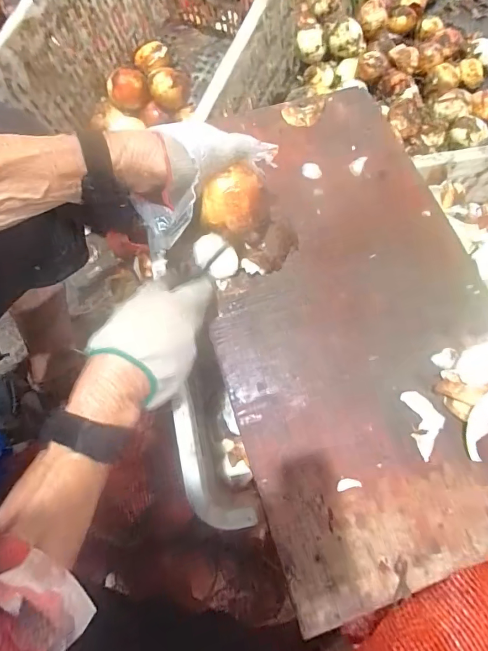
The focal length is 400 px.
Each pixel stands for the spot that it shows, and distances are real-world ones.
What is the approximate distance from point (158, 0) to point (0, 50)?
0.412 metres

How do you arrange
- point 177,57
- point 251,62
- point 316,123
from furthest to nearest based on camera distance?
point 177,57
point 251,62
point 316,123

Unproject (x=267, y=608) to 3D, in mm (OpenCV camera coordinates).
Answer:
(34, 376, 567)

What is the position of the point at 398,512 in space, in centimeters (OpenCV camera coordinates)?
(13.5, 16.0, 35.9)

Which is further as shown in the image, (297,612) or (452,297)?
(452,297)

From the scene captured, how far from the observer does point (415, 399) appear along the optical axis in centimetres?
38.7

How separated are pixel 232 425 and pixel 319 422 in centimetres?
18.5

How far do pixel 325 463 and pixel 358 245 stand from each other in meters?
0.235

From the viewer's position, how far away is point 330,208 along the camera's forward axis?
0.457 metres

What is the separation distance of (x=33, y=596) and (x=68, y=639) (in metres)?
0.047

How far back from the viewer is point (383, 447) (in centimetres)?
37.5

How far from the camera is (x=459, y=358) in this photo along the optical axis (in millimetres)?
392

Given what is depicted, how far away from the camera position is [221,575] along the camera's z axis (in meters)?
0.563

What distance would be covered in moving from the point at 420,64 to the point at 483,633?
1.002 m

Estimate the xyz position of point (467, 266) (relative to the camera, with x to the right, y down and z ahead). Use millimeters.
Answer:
(246, -67, 429)

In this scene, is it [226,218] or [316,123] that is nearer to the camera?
[226,218]

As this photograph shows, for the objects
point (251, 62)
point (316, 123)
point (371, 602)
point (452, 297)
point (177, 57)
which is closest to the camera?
point (371, 602)

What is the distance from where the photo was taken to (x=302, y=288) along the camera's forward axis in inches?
16.75

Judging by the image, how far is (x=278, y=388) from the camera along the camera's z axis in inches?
15.44

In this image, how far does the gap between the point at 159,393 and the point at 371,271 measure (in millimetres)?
259

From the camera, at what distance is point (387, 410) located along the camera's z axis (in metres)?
0.384

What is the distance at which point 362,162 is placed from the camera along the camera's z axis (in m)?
0.473

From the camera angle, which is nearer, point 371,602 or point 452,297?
point 371,602
